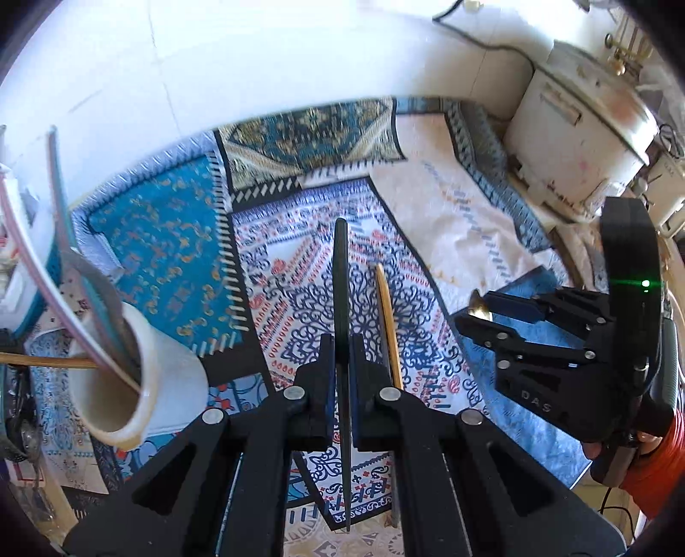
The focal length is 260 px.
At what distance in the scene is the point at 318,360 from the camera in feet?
0.323

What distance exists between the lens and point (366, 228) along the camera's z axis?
0.279 m

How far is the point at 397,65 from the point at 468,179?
19.6cm

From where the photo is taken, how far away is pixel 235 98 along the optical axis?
0.792 ft

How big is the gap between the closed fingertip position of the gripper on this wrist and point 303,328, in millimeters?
99

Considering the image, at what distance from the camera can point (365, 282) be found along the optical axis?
9.84 inches

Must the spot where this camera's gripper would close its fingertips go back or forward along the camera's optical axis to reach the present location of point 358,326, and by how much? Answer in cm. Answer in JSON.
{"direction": "forward", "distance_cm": 9.8}

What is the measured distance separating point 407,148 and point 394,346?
0.955 ft

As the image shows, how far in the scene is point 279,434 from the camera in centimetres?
6.1

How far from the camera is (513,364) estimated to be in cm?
11.9

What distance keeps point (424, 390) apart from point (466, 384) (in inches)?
1.71

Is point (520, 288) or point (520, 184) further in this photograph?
point (520, 184)

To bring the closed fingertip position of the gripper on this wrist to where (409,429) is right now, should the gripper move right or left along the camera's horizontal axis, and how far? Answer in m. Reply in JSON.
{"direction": "right", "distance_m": 0.019}

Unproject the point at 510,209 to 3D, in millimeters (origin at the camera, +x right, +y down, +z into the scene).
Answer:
(250, -99, 326)

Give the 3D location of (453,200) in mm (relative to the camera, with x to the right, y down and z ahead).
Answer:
(142, -97, 308)

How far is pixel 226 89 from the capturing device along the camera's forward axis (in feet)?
0.741

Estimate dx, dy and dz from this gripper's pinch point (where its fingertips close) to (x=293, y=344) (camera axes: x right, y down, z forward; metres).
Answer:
(-0.042, 0.024, 0.086)

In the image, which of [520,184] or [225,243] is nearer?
[225,243]

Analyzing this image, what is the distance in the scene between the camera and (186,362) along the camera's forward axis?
167 mm

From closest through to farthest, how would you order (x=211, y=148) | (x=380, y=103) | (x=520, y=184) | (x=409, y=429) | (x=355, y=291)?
(x=409, y=429), (x=355, y=291), (x=211, y=148), (x=380, y=103), (x=520, y=184)

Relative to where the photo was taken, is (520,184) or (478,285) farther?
(520,184)

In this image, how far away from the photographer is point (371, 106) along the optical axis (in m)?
0.305

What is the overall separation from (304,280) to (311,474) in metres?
0.174

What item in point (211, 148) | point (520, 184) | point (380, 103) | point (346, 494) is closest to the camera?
point (346, 494)

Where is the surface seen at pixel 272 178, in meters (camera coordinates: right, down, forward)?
(-0.088, -0.122, 0.304)

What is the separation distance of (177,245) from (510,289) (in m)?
0.380

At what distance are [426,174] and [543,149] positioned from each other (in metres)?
0.209
